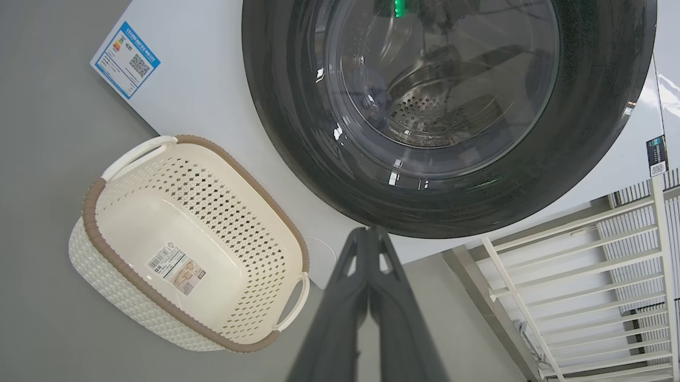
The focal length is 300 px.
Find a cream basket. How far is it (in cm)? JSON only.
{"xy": [188, 249], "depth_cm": 46.8}
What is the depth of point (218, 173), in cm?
45.4
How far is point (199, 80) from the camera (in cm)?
41.0
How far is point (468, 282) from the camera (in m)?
1.539
